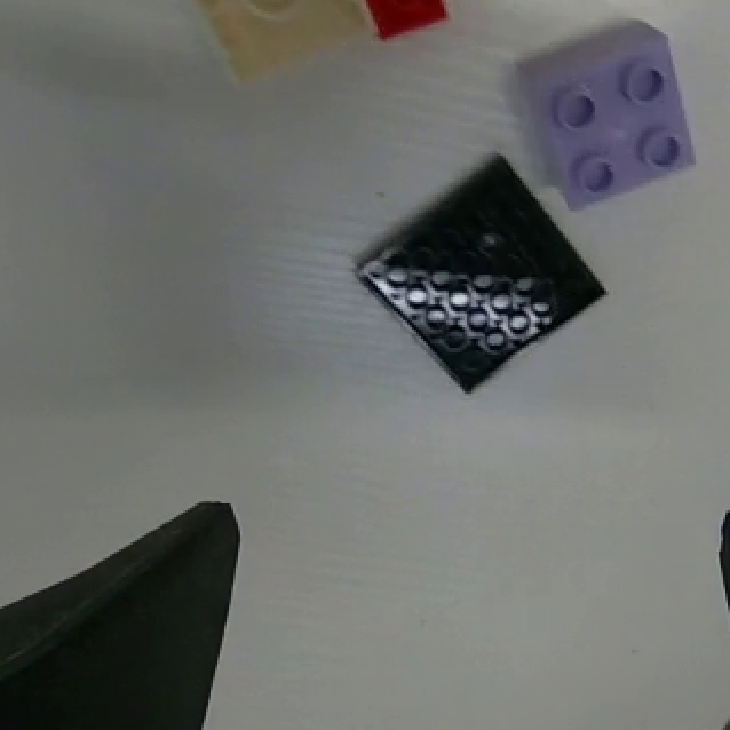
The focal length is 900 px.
camera range to the purple brick at pixel (605, 101)	197 millimeters
width (the purple brick at pixel (605, 101))	32 millimeters
